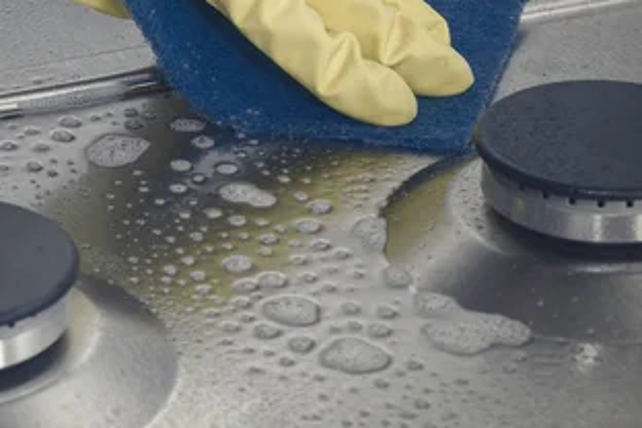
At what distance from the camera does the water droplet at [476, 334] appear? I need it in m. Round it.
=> The camera is 0.82 metres from the water droplet at [476, 334].
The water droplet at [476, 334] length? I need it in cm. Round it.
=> Roughly 3 centimetres.
